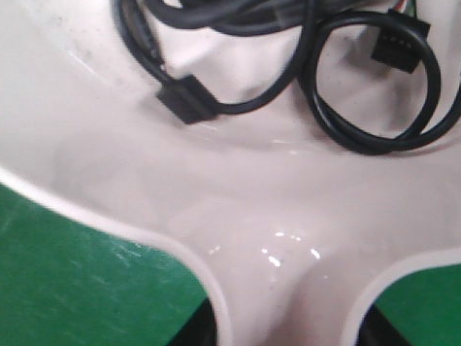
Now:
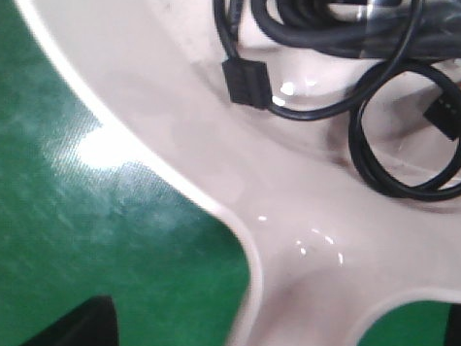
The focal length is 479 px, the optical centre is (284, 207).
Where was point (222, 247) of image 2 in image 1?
hidden
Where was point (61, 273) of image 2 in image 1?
[112, 327]
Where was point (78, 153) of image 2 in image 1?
hidden
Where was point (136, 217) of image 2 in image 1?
[155, 254]
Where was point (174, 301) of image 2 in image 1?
hidden
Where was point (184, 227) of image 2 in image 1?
hidden
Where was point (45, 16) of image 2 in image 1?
out of view
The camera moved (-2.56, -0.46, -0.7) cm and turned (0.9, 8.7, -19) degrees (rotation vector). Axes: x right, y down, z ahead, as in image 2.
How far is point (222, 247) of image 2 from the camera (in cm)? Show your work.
Same point in image 1: hidden, so can't triangulate
Depth ≈ 19.1 cm
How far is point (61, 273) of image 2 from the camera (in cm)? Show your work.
Same point in image 1: (112, 327)
Lens distortion: small
Without the rotation = (112, 327) rotated by (-0.9, -8.7, 19) degrees = (-10, 264)
Parallax in x = -10 - 61 = -71 px
Pixels from centre = -10 - 284 = -294 px
Depth = (focal length × move right - pixels from centre × move ahead) / parallax = (479 × (-2.56) - (-294) × (-0.7)) / (-71) = (-1226.24 - 205.8) / (-71) = -1432.04 / (-71) = 20.2 cm
